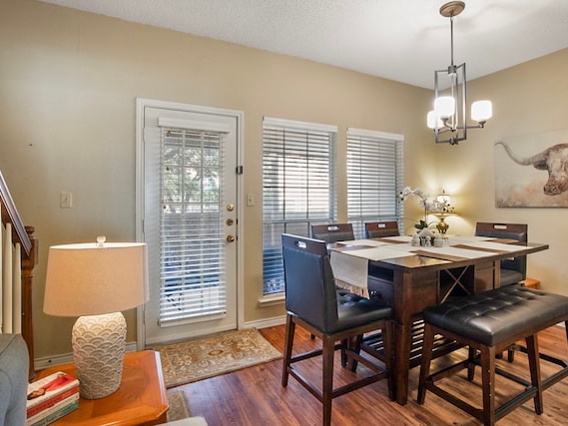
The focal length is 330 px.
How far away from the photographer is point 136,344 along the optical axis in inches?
106

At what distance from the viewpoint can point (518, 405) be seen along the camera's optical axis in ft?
5.45

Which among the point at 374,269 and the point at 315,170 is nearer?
the point at 374,269

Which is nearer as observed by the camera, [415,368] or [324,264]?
[324,264]

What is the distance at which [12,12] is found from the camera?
233 cm

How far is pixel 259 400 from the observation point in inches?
79.1

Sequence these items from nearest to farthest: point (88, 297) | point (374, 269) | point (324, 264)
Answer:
point (88, 297)
point (324, 264)
point (374, 269)

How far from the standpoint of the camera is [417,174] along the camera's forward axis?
13.7 feet

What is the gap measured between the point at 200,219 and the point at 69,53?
5.18 feet

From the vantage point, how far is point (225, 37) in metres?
2.93

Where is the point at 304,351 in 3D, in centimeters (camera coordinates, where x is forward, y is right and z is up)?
(263, 17, -112)

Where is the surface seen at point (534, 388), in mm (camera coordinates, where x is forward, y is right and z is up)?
(1754, 1372, -961)

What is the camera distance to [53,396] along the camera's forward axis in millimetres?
1123

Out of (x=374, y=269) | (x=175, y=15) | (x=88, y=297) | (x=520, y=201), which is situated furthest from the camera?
(x=520, y=201)

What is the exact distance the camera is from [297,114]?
11.0 feet

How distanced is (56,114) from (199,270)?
1.61 m

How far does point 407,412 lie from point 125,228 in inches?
93.2

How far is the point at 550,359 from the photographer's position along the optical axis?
207 cm

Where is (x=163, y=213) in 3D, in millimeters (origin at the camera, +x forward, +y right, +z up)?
(2756, -1011, 0)

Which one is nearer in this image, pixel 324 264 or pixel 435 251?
pixel 324 264

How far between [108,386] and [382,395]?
5.15ft

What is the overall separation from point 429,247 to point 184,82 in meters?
2.43

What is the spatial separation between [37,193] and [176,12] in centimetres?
171
